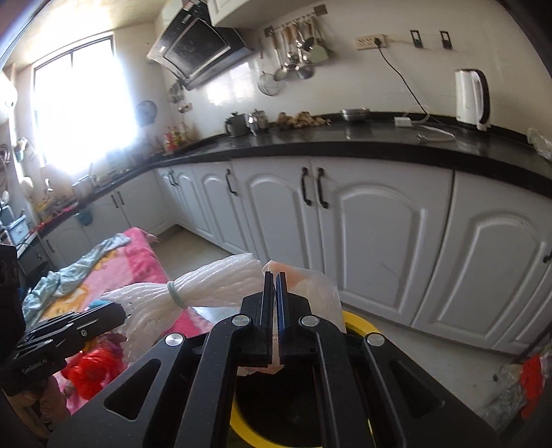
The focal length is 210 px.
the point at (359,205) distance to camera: 54.8 centimetres
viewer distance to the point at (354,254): 65.0 centimetres
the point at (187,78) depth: 139.3 centimetres
